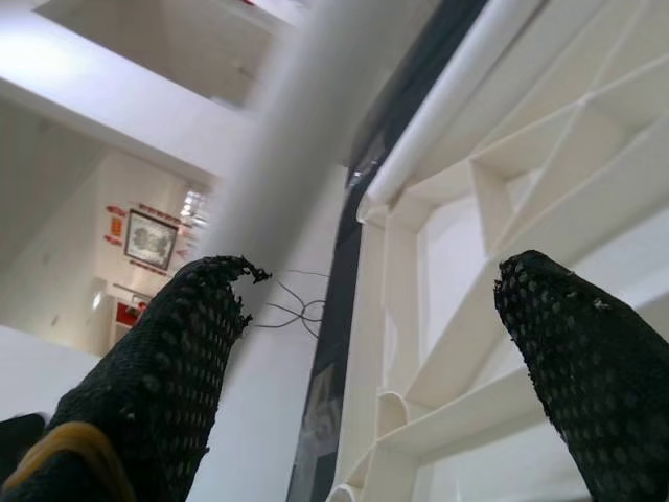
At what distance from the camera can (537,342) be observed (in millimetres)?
83

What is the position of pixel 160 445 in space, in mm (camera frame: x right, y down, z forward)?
(-25, 28, 60)

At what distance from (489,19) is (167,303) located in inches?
12.78

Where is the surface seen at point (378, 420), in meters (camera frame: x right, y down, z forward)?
(0.027, 0.106, 0.257)

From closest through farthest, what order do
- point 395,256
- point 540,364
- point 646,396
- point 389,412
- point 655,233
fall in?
point 646,396 → point 540,364 → point 655,233 → point 389,412 → point 395,256

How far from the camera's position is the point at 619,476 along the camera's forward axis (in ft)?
0.208

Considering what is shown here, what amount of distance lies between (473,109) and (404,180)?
0.091m

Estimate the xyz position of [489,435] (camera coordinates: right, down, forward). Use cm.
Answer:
(7.4, 8.9, 19.9)

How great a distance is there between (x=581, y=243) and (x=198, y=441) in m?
0.194

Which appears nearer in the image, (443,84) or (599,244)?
(599,244)

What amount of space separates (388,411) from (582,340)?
0.209 metres

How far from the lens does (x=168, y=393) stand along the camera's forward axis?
0.063 m

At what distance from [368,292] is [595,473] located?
1.106 ft

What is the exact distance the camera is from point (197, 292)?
7.7cm

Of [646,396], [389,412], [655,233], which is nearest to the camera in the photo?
[646,396]

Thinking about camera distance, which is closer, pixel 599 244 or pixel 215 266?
pixel 215 266

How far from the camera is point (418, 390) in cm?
24.2

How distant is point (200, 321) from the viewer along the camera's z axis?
74 mm

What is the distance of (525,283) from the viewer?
8.7cm

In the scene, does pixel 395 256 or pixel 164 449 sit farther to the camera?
pixel 395 256

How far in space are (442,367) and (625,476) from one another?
0.591 ft

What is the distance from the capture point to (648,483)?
0.059 m

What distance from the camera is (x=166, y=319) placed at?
0.068 metres
